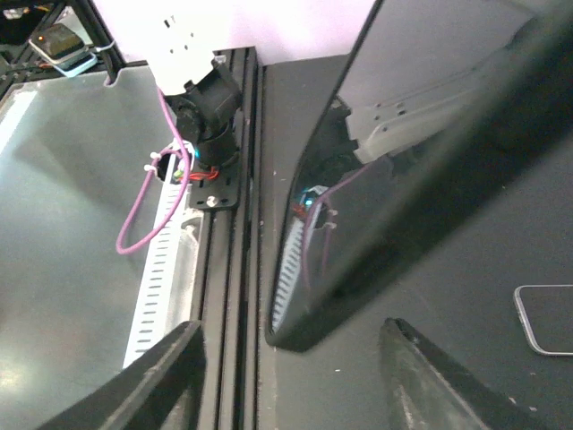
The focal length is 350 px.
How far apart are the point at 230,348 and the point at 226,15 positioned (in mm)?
609

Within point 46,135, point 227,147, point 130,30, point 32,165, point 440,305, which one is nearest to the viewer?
point 440,305

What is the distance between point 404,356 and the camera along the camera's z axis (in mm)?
70

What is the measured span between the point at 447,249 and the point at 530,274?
0.292 ft

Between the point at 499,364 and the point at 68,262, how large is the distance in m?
0.532

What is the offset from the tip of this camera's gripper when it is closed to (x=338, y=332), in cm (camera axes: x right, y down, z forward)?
(5.8, 9.3, 28.5)

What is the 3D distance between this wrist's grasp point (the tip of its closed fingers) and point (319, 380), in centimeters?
29.5

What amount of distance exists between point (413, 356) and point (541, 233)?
445mm

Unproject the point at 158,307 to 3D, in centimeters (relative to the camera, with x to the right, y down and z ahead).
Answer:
(-15.1, 11.1, 42.2)

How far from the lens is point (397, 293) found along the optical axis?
0.396m

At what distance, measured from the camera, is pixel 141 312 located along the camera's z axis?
1.380 feet

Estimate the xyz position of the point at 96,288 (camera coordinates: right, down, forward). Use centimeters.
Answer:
(-24.1, 9.3, 44.8)

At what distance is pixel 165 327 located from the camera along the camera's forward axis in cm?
40.6

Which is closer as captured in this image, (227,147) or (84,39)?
(227,147)

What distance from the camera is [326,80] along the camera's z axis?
0.633 metres

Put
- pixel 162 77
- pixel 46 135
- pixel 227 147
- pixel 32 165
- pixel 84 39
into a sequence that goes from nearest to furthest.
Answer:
pixel 162 77, pixel 227 147, pixel 32 165, pixel 46 135, pixel 84 39

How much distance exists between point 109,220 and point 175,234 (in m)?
0.111

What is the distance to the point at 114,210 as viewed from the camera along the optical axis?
0.518 metres

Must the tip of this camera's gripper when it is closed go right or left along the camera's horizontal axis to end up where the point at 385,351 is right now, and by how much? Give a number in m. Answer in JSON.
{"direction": "right", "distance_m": 0.019}

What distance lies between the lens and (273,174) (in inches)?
20.54

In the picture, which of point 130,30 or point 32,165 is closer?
point 32,165

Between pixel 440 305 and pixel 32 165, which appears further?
pixel 32 165

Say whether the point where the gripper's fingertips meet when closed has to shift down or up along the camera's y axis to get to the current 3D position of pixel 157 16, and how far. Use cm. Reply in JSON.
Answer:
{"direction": "up", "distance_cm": 24.4}

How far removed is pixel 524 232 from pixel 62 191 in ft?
2.171

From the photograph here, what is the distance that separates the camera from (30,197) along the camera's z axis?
21.99 inches

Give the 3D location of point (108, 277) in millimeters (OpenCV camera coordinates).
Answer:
(-228, 80, 456)

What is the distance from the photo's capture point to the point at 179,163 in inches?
21.68
